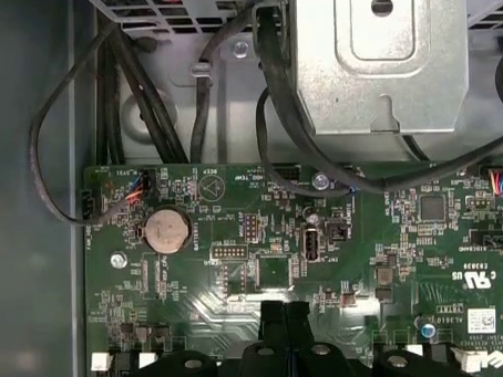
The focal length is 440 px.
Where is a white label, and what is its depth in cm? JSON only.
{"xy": [480, 317], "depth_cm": 20.2}
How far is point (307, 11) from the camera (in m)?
0.123
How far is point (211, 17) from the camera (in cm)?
18.5
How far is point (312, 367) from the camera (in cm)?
10.2
